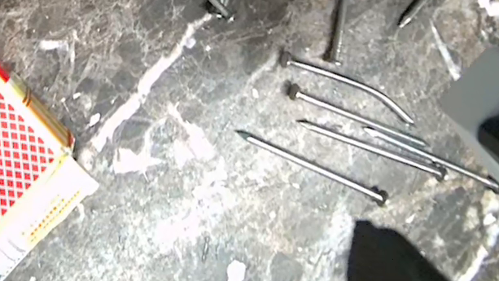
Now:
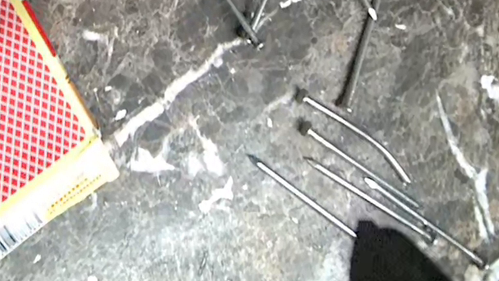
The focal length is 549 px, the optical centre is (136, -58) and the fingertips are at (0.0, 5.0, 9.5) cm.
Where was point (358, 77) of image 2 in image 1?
[345, 25]
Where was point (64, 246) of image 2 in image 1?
[58, 263]
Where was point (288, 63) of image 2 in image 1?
[267, 27]
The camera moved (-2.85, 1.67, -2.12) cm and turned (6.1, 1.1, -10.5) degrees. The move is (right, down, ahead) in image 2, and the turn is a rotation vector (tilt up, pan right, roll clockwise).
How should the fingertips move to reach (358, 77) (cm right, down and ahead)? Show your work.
In image 1: (345, 25)
Lens distortion: small, but non-square pixels can throw off triangulation
Depth ≈ 26.7 cm
Right of the camera ≈ 10.8 cm
Down from the camera ≈ 6.1 cm
Offset = (right, down, depth) - fingertips = (10.8, 6.1, 26.7) - (0.0, 5.0, 9.5) = (10.8, 1.1, 17.2) cm
Between the fingers? no
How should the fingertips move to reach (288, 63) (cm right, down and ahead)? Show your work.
In image 1: (267, 27)
Lens distortion: small
Without the rotation = (267, 27) rotated by (-6.1, -1.1, 10.5) degrees = (236, 109)
Disparity in x = 236 - 288 = -52 px
Pixels from centre = 236 - 136 = 100 px
Depth = (focal length · move right - pixels from centre · move ahead) / disparity = (549 · (-2.85) - 100 · (-2.12)) / (-52) = (-1564.65 - (-212)) / (-52) = -1352.65 / (-52) = 26.0 cm
Right of the camera ≈ 7.2 cm
Down from the camera ≈ 5.3 cm
Offset = (right, down, depth) - fingertips = (7.2, 5.3, 26.0) - (0.0, 5.0, 9.5) = (7.2, 0.3, 16.5) cm
Between the fingers? no
